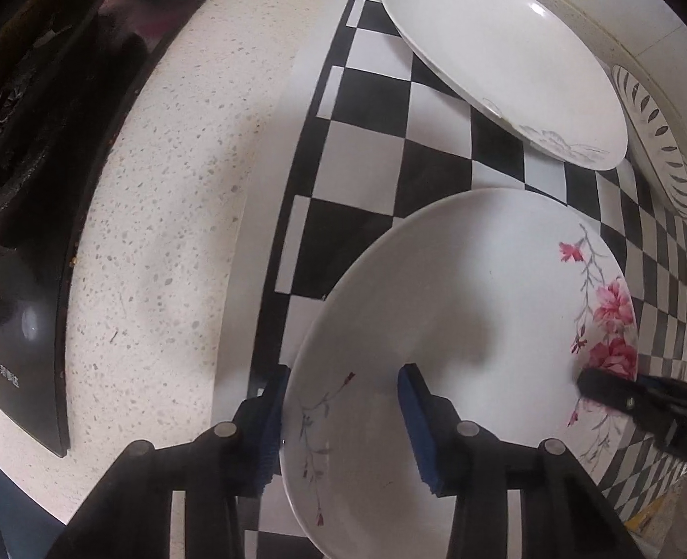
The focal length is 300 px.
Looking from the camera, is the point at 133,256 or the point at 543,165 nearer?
the point at 133,256

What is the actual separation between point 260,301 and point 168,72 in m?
0.191

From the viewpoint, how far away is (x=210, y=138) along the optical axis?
0.535 feet

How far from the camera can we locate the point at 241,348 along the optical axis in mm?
154

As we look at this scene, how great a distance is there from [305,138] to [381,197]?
5.8 cm

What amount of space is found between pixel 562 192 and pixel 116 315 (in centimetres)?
33.1

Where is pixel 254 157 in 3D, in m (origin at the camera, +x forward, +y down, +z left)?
(0.166, -0.073, 0.053)

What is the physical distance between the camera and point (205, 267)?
15.9 centimetres

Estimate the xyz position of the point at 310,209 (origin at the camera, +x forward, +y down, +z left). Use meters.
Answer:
(0.164, -0.039, 0.018)

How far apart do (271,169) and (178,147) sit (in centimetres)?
6.7

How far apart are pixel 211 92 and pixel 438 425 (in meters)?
0.226

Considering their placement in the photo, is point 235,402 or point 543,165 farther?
point 543,165

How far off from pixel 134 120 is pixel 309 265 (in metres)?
0.169

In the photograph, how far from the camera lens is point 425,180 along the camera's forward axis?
172 mm

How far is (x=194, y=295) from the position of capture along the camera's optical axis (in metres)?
0.157

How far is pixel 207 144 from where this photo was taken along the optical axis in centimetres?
16.2

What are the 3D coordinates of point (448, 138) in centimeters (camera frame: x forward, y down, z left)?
(17.8, -9.4, -7.0)

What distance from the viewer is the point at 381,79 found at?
176mm

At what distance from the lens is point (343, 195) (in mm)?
166

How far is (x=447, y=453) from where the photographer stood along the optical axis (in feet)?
0.231
